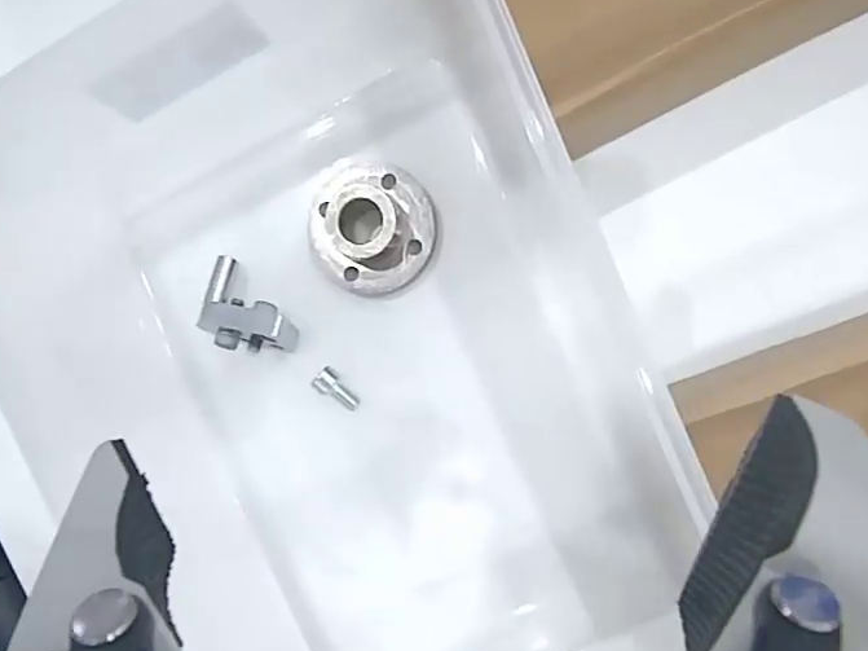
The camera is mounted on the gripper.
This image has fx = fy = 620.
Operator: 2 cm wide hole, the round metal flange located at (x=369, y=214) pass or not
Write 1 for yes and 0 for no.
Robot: 0
